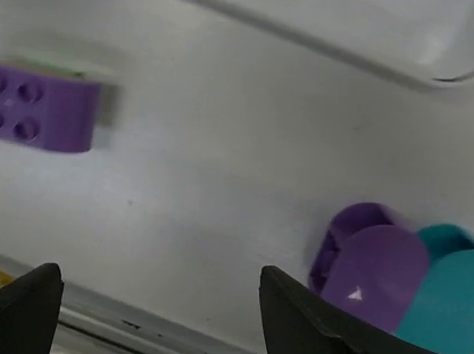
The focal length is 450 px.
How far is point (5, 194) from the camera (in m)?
0.247
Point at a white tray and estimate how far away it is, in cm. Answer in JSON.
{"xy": [427, 16], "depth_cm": 18.2}
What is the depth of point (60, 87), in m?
0.184
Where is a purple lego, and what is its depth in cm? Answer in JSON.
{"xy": [35, 110], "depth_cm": 18.6}
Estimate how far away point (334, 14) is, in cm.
18.7
